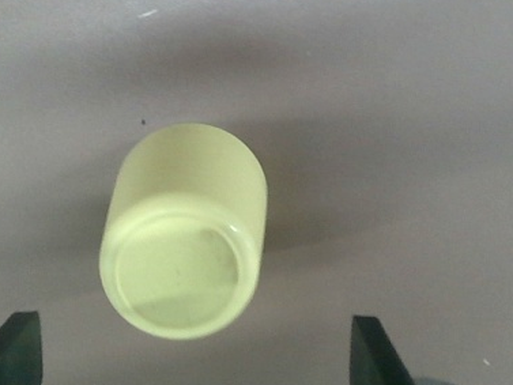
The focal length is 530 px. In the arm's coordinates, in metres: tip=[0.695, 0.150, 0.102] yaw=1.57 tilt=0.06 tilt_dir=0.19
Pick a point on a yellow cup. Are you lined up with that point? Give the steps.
Yellow cup: pixel (185, 222)
Where the gripper would land: (204, 293)
Gap right in the image ≈ -0.005 m
Gap up in the image ≈ 0.027 m
Image right, in the arm's axes = (cos(yaw), sin(yaw)) = (cos(1.57), sin(1.57)) = (0.001, 1.000)
Image up, in the arm's axes = (-sin(yaw), cos(yaw)) = (-1.000, 0.001)
Move = gap right × image right + gap up × image up = -0.005 × (0.001, 1.000) + 0.027 × (-1.000, 0.001) = (-0.027, -0.005) m
Target = tip + move = (0.695, 0.150) + (-0.027, -0.005) = (0.668, 0.145) m
Length of the move = √((-0.027)² + (-0.005)²) = 0.027 m
Lined up (within 0.02 m)? 0.027 ≥ 0.02, so no
